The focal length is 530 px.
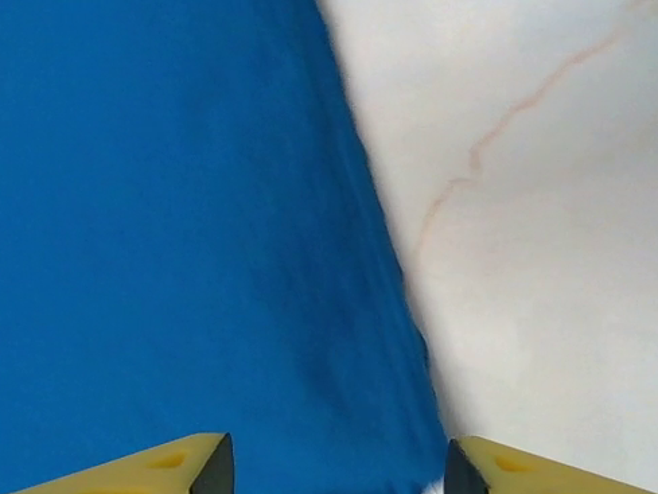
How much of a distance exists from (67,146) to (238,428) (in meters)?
0.17

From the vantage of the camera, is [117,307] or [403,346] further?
[117,307]

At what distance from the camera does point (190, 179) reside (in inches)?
9.56

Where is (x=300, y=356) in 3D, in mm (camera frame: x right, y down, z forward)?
(-11, 44, 214)

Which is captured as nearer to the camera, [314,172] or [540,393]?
[540,393]

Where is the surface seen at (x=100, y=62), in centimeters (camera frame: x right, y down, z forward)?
(-11.2, -9.0, 26.3)

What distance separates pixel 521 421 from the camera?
18.4 cm

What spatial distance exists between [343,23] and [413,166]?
0.07 m

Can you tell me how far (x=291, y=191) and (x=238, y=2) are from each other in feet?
0.30

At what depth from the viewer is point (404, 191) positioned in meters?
0.21

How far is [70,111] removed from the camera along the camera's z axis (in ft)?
0.88

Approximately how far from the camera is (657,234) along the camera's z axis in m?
0.18

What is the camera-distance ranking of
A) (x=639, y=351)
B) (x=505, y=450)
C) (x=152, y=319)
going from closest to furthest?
(x=505, y=450) → (x=639, y=351) → (x=152, y=319)

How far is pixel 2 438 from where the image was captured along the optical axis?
0.27m

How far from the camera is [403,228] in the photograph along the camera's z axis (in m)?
0.21

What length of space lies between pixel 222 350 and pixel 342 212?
0.08 m

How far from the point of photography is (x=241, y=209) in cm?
23.2

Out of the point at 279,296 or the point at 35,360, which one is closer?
the point at 279,296

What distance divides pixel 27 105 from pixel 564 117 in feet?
0.85

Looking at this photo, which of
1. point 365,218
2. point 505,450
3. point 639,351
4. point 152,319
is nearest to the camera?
point 505,450

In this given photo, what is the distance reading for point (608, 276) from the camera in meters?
0.18

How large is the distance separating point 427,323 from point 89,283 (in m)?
0.17

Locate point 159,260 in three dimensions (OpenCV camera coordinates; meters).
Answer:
(-0.079, 0.006, 0.246)
